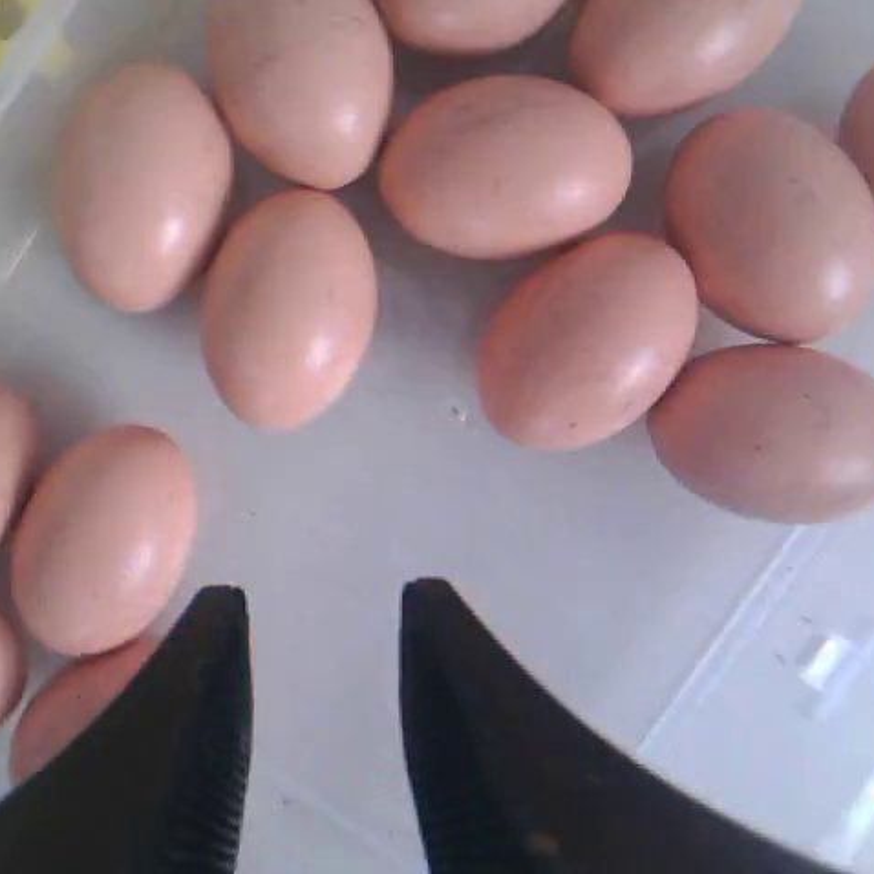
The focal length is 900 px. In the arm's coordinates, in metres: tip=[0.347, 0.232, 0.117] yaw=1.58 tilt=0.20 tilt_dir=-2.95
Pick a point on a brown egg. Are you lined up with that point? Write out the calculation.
Brown egg: pixel (507, 165)
Where the gripper would land: (326, 441)
Gap right in the image ≈ 0.038 m
Gap up in the image ≈ 0.073 m
Image right, in the arm's axes = (cos(yaw), sin(yaw)) = (cos(1.58), sin(1.58)) = (-0.009, 1.000)
Image up, in the arm's axes = (-sin(yaw), cos(yaw)) = (-1.000, -0.009)
Move = gap right · image right + gap up · image up = 0.038 · (-0.009, 1.000) + 0.073 · (-1.000, -0.009) = (-0.073, 0.037) m
New position = tip + move = (0.347, 0.232) + (-0.073, 0.037) = (0.274, 0.269) m
Distance to move = √((-0.073)² + 0.037²) = 0.082 m
Lined up (within 0.02 m)? 0.082 ≥ 0.02, so no
